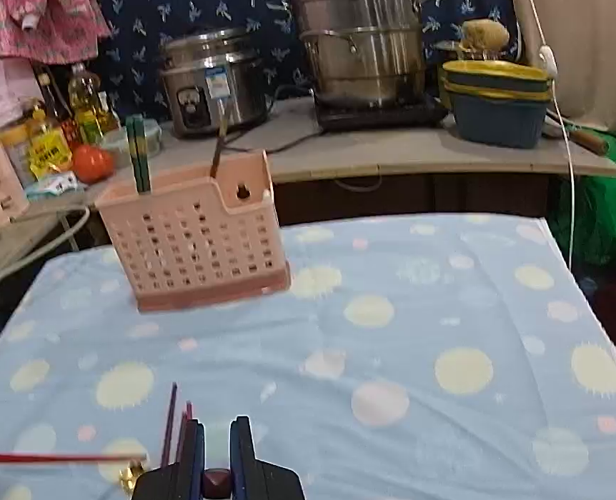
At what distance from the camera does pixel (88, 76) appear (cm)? Around 102.0 centimeters.
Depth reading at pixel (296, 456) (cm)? Around 30.3 centimeters.
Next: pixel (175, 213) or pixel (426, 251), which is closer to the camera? Pixel (175, 213).
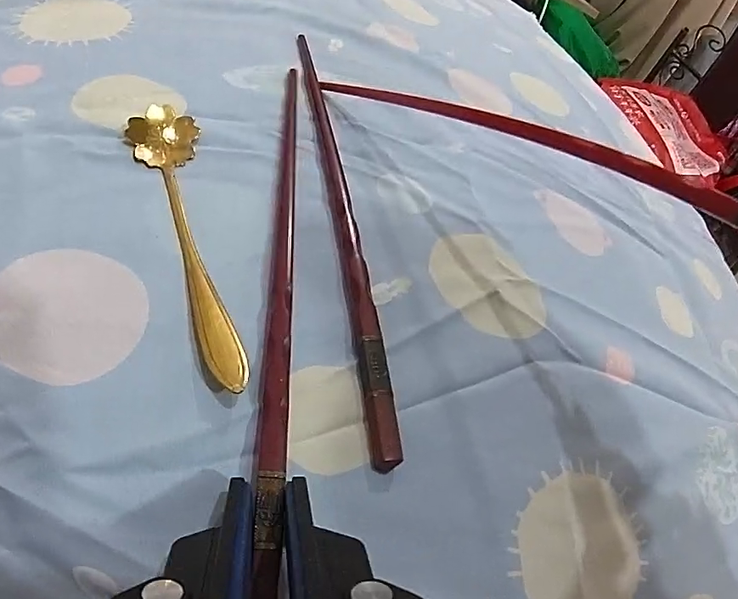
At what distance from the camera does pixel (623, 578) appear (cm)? Around 15.2 centimeters.
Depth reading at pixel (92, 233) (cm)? Around 14.7 centimeters.
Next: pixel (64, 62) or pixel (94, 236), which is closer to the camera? Pixel (94, 236).
